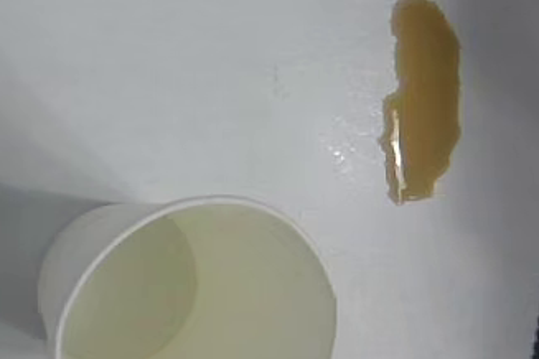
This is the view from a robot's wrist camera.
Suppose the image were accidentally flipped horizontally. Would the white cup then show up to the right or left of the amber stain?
right

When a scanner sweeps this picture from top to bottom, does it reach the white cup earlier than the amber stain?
no

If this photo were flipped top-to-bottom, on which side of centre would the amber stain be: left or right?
right

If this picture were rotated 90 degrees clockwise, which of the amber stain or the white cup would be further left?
the white cup

